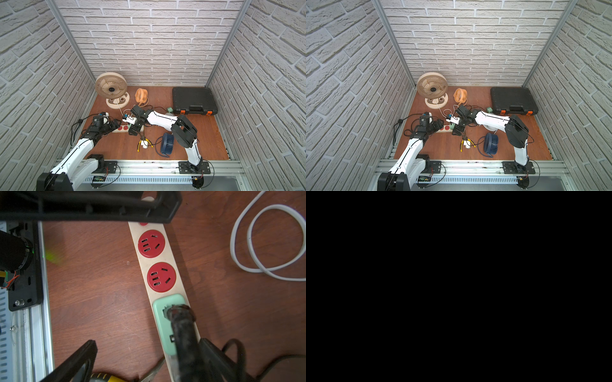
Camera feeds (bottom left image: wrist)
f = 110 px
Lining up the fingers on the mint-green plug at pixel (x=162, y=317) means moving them 15 mm to the right and 9 mm up.
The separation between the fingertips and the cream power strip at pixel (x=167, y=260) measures 87 mm.
